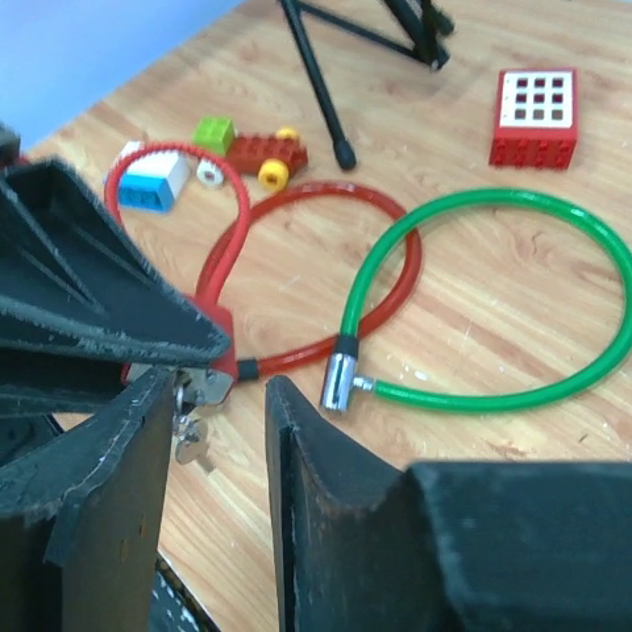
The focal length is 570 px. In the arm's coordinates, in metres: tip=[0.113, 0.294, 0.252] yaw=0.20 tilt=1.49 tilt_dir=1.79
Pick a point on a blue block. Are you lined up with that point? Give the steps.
Blue block: pixel (145, 194)
Going straight down, the gripper lands at: (314, 567)
Gap right in the picture: about -0.136 m
Gap up in the picture: about 0.333 m
Picture right, in the arm's axes = (cos(yaw), sin(yaw)) = (cos(0.20), sin(0.20)) = (0.980, 0.199)
Picture up, in the arm's axes = (-sin(yaw), cos(yaw)) = (-0.199, 0.980)
Move = gap right * picture right + gap up * picture up = -0.136 * (0.980, 0.199) + 0.333 * (-0.199, 0.980) = (-0.200, 0.299) m
Target = tip + move = (0.113, 0.294) + (-0.200, 0.299) = (-0.087, 0.593) m
Length of the move = sqrt((-0.200)^2 + 0.299^2) = 0.360 m
Lined up (within 0.02 m)? 0.360 >= 0.02, so no
